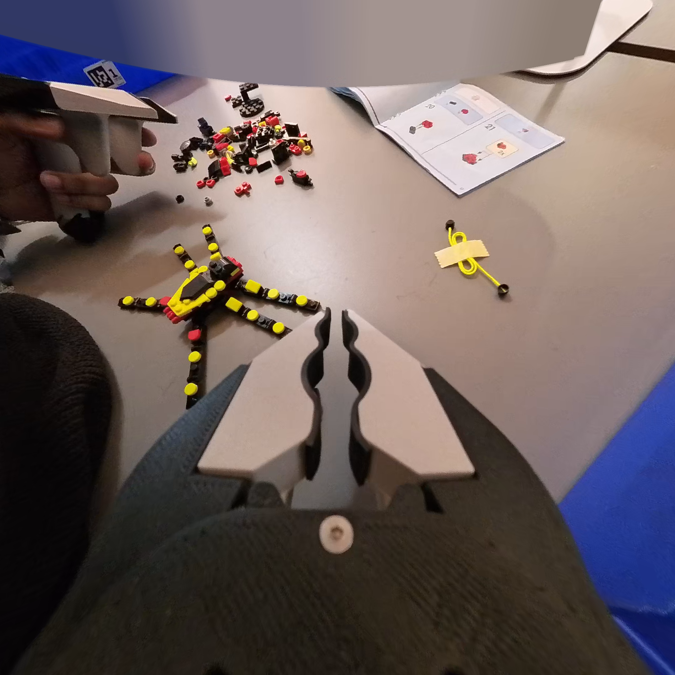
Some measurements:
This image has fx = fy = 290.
Estimate the distance from the camera to the blue bin at column 642, row 475. [mm]
Answer:
126
Estimate the distance from the camera to the surface at column 43, row 328. [mm]
Answer:
208
Estimate the distance from the camera to the surface at column 310, row 303. [mm]
Answer:
205
Estimate the distance from the camera to the surface at column 511, row 468. [mm]
Answer:
64
Estimate the distance from the camera to the surface at column 537, row 378. [mm]
Answer:
161
Estimate the distance from the camera to the surface at column 285, row 170. [mm]
Answer:
290
Say whether the surface at column 613, row 267 is located less than 100 mm from the camera that shot this. Answer yes or no.
Answer:
no
How far off is the surface at column 68, row 463 from whoever took this picture? [mm]
Answer:
172
